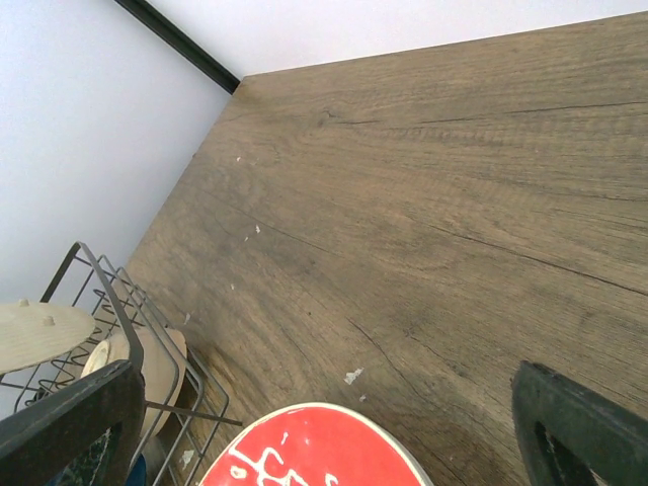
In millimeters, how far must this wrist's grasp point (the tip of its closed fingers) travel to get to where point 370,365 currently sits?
175

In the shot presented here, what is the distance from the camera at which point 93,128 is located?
71.6 centimetres

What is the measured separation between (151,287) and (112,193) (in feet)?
0.881

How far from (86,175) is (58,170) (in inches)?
1.76

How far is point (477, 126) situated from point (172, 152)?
66.5cm

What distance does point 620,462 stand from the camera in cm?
6.1

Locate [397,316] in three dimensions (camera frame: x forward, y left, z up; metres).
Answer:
(0.263, -0.050, -0.049)

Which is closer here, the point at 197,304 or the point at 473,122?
the point at 473,122

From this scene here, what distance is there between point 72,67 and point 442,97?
2.162 feet

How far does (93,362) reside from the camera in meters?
0.370

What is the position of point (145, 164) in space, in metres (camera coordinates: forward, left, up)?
(0.778, 0.350, 0.155)

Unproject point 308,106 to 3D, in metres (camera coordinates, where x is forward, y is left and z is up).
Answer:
(0.506, 0.018, 0.175)

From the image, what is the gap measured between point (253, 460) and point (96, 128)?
27.20 inches

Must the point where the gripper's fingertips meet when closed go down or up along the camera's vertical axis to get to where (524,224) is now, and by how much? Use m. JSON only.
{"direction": "up", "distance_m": 0.045}

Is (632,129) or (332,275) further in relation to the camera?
(332,275)

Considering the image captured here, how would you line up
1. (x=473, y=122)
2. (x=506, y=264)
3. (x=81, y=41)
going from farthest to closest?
(x=81, y=41)
(x=473, y=122)
(x=506, y=264)

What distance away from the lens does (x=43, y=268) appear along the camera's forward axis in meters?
0.738

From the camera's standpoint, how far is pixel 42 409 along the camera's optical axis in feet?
0.219

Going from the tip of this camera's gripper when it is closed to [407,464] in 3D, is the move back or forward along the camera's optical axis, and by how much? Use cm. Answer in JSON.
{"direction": "forward", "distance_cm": 8.0}

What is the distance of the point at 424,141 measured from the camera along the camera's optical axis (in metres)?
0.323

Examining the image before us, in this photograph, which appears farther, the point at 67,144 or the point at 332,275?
the point at 67,144

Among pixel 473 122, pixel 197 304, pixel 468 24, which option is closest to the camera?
pixel 473 122

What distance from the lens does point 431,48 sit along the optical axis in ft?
1.236

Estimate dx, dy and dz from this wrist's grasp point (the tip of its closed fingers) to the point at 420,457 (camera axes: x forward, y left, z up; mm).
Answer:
(116, -52, -81)

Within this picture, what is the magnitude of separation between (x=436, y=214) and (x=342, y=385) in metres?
0.136

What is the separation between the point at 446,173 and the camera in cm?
29.1

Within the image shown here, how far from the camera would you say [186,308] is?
488mm
